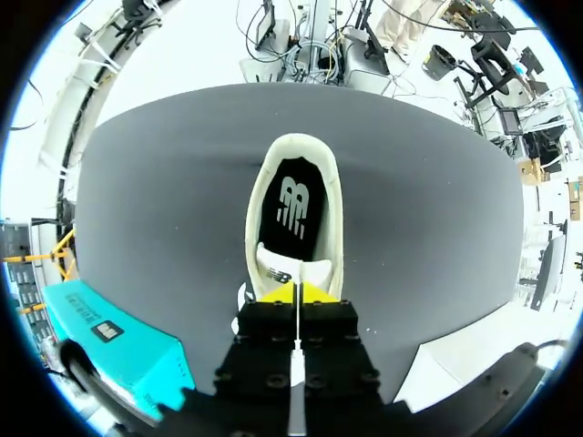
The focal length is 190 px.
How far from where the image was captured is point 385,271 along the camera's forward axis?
8.91 inches

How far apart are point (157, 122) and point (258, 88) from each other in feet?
0.60

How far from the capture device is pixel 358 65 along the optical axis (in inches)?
26.38

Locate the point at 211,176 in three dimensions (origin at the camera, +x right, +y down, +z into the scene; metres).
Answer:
(-0.109, -0.051, 0.231)

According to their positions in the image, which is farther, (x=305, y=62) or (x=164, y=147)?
(x=305, y=62)

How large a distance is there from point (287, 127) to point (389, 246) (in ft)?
0.67

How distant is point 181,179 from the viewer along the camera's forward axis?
232 mm

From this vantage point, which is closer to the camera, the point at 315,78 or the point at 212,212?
the point at 212,212

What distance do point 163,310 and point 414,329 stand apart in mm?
399

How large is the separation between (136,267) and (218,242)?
0.17 meters

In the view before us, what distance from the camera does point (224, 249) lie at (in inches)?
8.97

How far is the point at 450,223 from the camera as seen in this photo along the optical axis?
0.23 meters

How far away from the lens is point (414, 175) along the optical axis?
0.23 meters

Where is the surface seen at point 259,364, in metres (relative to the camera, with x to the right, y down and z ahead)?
(-0.013, 0.054, 0.053)

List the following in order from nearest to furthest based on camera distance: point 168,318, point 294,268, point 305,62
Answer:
point 294,268, point 168,318, point 305,62

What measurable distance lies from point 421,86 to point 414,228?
1548 millimetres

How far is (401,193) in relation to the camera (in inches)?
9.05

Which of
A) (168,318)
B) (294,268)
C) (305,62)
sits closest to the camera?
(294,268)

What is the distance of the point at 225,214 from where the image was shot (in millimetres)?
229

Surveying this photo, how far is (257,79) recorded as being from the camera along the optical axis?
2.659ft

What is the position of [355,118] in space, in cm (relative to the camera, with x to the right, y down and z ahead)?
(8.4, -13.3, 23.4)

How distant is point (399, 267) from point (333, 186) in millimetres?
173
